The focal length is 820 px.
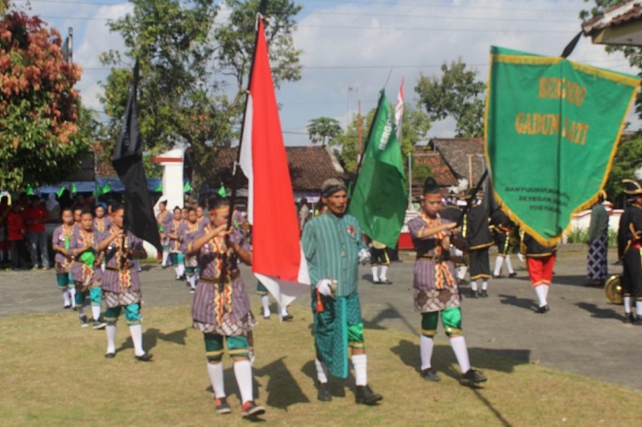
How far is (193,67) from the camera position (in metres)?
34.3

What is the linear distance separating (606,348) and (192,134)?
27.0 meters

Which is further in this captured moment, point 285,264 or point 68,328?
point 68,328

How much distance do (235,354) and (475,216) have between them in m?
9.19

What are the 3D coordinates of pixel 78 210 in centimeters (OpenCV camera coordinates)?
(-413, -5, 1387)

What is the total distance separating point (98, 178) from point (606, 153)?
3557 cm

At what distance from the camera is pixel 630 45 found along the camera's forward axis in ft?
50.6

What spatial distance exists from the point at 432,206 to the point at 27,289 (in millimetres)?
12714

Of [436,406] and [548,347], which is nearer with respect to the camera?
[436,406]

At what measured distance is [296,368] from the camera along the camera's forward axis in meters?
9.09

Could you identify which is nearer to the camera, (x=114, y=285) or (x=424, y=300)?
(x=424, y=300)

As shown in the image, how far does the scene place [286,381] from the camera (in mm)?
8476

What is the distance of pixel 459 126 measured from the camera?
65.4m

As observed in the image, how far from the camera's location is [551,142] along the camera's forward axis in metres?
6.60

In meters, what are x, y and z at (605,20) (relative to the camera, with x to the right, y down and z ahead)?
(5.16, -3.50, 14.79)

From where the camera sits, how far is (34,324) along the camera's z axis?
12814 millimetres

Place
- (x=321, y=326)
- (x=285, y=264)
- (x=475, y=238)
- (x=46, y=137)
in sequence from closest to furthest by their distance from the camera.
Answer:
(x=285, y=264)
(x=321, y=326)
(x=475, y=238)
(x=46, y=137)

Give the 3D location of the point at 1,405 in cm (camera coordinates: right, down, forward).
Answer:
(-304, 183, 777)

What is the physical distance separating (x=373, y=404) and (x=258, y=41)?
337cm

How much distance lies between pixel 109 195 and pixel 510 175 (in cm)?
3155

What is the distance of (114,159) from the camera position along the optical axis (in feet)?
29.5

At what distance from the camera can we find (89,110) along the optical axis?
3523cm

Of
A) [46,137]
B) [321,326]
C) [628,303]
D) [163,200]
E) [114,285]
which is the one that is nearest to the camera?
[321,326]
